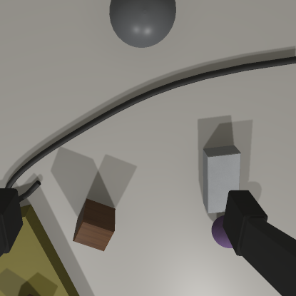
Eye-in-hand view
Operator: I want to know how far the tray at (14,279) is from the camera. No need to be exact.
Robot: 403 mm.
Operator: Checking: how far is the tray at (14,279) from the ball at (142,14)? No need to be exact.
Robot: 385 mm.
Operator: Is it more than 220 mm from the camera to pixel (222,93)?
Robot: Yes.
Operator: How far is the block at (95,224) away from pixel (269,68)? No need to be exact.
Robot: 246 mm.
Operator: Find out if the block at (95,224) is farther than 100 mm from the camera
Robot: Yes.
